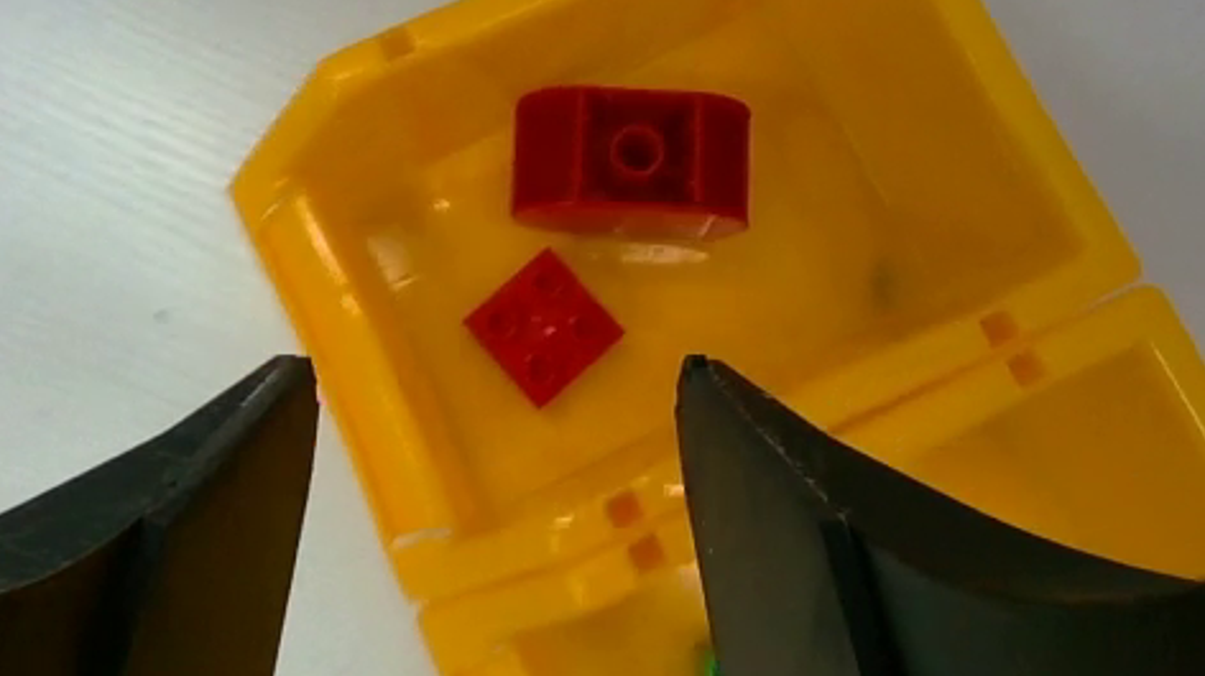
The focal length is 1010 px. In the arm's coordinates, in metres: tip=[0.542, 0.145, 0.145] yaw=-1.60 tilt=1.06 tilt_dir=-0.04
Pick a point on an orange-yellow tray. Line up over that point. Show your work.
Orange-yellow tray: pixel (343, 284)
Going straight down, the gripper lands at: (498, 412)
Gap right in the image ≈ -0.038 m
Gap up in the image ≈ 0.029 m
Image right, in the arm's axes = (cos(yaw), sin(yaw)) = (cos(-1.60), sin(-1.60)) = (-0.029, -1.000)
Image up, in the arm's axes = (-sin(yaw), cos(yaw)) = (1.000, -0.029)
Move = gap right × image right + gap up × image up = -0.038 × (-0.029, -1.000) + 0.029 × (1.000, -0.029) = (0.030, 0.037) m
New position = tip + move = (0.542, 0.145) + (0.030, 0.037) = (0.572, 0.182) m
Distance to move = √(0.030² + 0.037²) = 0.048 m
Lined up to begin with (within 0.02 m)? 0.048 ≥ 0.02, so no
